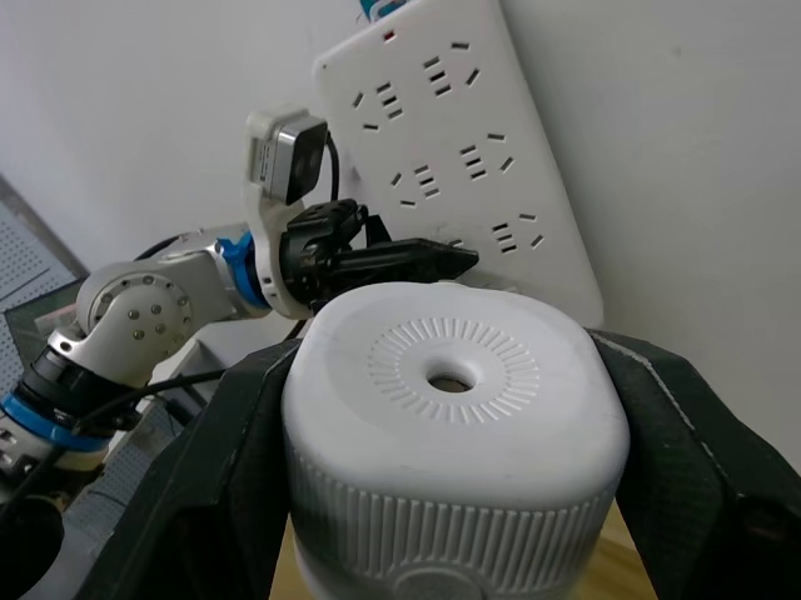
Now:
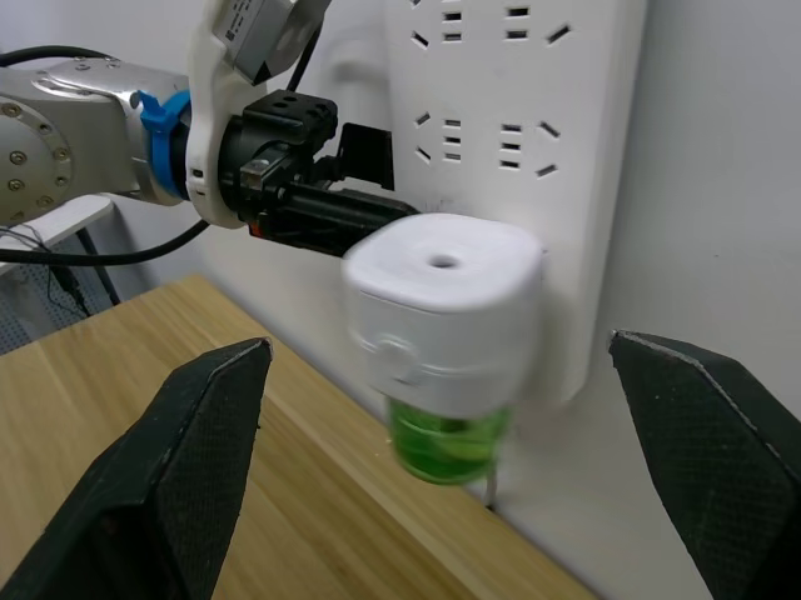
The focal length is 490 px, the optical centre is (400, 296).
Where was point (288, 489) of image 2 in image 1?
hidden
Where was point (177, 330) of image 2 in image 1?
hidden
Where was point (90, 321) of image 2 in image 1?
hidden
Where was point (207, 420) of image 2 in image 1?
on the gripper
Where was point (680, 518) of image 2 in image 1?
on the gripper
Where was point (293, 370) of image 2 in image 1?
hidden
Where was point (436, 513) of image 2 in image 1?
hidden
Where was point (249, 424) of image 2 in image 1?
on the gripper
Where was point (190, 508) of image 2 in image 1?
on the gripper
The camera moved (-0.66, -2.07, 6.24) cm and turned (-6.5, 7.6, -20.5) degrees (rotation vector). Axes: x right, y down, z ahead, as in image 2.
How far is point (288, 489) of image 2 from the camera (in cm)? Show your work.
In image 1: hidden, so can't triangulate
Depth ≈ 37.7 cm
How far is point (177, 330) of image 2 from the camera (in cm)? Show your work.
In image 1: hidden, so can't triangulate
Depth ≈ 55.3 cm
